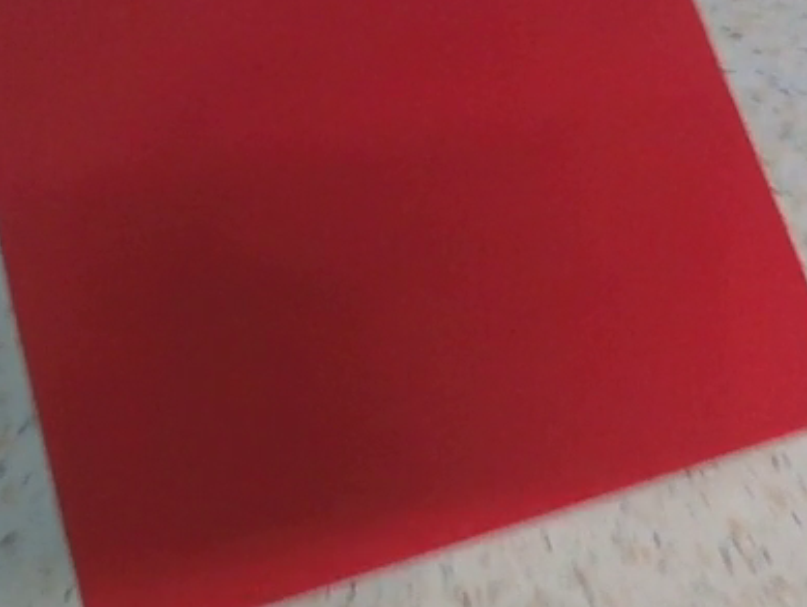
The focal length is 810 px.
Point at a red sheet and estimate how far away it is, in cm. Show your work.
Location: (394, 239)
Edge pixels: (11, 281), (713, 57)
Size in pixels = √((713 − 11)² + (281 − 57)²) = 737 px
Actual size ≈ 18.8 cm
Distance = focal length × actual size ÷ size in pixels = 810 × 18.8 ÷ 737 = 20.7 cm
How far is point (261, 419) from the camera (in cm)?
18.4
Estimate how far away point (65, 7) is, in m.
0.199
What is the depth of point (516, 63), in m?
0.213
